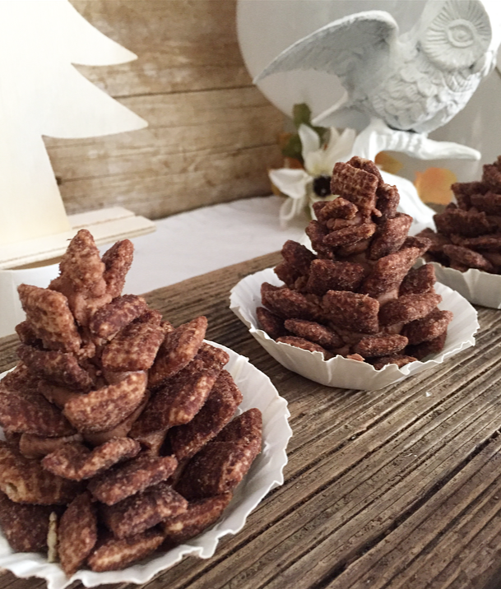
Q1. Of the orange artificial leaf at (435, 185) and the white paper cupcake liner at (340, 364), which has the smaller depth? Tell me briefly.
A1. Looks like the white paper cupcake liner.

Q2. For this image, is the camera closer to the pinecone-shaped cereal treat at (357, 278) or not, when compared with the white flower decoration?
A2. Yes.

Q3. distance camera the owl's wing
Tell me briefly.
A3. 12.5 inches from the camera.

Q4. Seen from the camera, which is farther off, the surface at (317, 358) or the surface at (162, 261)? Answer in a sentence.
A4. That would be the surface at (162, 261).

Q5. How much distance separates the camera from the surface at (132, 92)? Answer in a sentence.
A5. It's roughly 14.1 inches from the lens.

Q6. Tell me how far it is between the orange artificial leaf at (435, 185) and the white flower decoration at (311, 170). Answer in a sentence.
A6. I'd say 3.5 inches.

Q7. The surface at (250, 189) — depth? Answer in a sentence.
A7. That's 16.9 inches.

